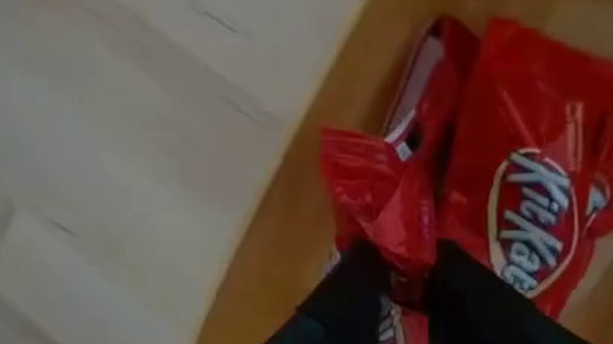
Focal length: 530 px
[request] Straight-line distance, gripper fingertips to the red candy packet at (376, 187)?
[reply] The red candy packet at (376, 187) is 16 mm away.
